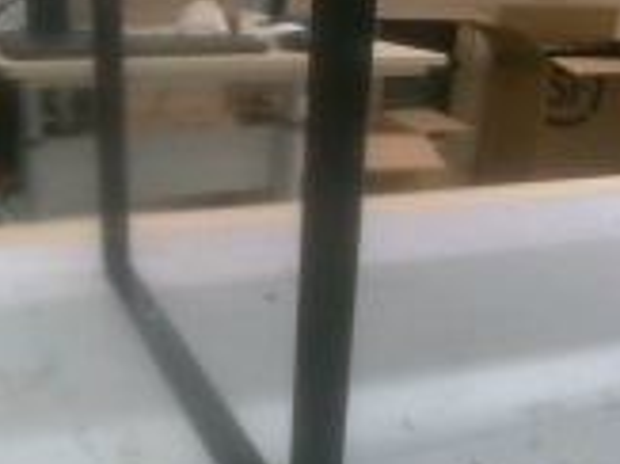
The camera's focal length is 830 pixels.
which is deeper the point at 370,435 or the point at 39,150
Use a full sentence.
Of the point at 370,435 and the point at 39,150, the more distant from the viewpoint is the point at 39,150.
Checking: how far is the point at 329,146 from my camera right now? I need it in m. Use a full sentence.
From the viewpoint of this photo, the point at 329,146 is 0.15 metres away.
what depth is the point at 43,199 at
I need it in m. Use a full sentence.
From the lens, the point at 43,199 is about 1.64 metres away.
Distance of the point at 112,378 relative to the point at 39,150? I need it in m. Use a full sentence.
The estimated distance from the point at 112,378 to the point at 39,150 is 1.44 metres.
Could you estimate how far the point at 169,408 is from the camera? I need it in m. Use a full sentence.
The z-distance from the camera to the point at 169,408 is 0.25 metres.
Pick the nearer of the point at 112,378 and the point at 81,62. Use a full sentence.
Between the point at 112,378 and the point at 81,62, the one that comes first in depth is the point at 112,378.
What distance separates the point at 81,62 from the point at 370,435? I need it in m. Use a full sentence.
The distance of the point at 81,62 from the point at 370,435 is about 1.11 metres.
